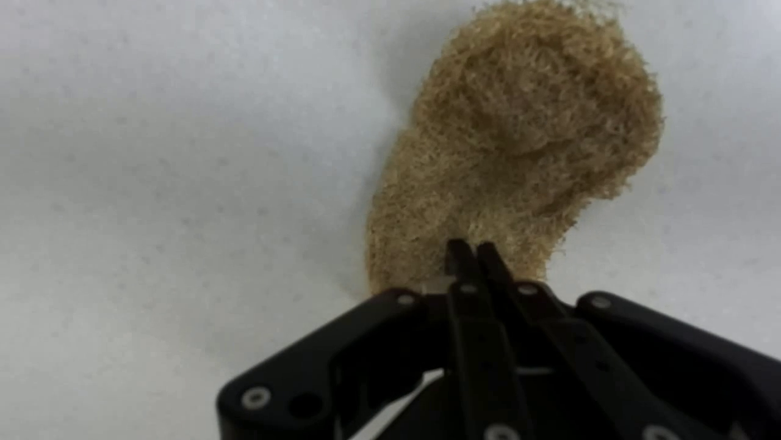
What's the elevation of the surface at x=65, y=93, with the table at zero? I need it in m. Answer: 0.000
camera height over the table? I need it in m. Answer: 0.166
